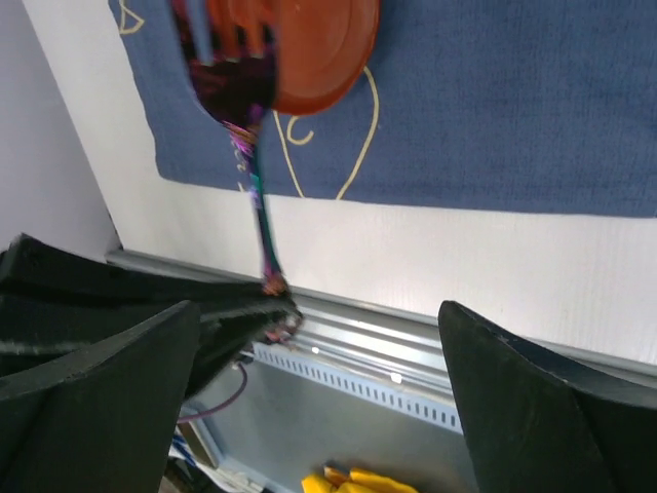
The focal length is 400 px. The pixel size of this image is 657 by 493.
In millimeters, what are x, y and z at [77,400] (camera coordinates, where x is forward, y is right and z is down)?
(74, -47, 28)

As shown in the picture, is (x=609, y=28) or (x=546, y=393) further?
(x=609, y=28)

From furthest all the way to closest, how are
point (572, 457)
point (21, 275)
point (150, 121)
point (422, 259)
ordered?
point (150, 121) > point (422, 259) > point (21, 275) > point (572, 457)

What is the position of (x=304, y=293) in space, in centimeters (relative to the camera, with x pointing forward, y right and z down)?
(50.6, -3.0, 5.4)

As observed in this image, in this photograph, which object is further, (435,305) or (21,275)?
(435,305)

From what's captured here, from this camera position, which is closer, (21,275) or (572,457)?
(572,457)

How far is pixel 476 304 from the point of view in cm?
38.0

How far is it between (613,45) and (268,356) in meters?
0.53

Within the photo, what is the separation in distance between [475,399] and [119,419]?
0.09 metres

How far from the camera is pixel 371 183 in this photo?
0.38 metres

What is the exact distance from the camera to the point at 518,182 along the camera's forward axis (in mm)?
306

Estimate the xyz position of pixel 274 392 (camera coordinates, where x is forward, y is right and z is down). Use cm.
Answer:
(65.0, -8.7, 23.1)

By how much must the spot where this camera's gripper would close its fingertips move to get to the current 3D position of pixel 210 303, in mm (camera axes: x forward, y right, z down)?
(37, -51, 5)

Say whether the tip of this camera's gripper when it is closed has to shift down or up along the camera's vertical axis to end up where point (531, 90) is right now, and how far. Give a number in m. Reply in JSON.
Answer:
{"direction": "up", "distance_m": 0.129}

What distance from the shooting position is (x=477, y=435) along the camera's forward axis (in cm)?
11.2

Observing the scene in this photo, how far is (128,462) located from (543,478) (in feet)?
0.30

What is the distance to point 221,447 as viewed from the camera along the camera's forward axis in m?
0.89

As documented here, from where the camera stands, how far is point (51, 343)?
150mm

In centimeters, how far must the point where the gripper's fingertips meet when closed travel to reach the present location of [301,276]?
34.5

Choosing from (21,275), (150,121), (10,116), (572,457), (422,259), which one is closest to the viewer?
(572,457)

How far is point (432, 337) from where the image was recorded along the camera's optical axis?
411 mm

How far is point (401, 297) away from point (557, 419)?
352mm

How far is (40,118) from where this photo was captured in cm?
63.0

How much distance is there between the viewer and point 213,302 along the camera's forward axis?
0.19m

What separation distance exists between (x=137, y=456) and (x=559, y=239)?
319 millimetres

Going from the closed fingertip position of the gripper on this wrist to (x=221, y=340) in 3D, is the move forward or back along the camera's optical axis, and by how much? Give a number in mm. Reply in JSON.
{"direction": "forward", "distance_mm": 46}
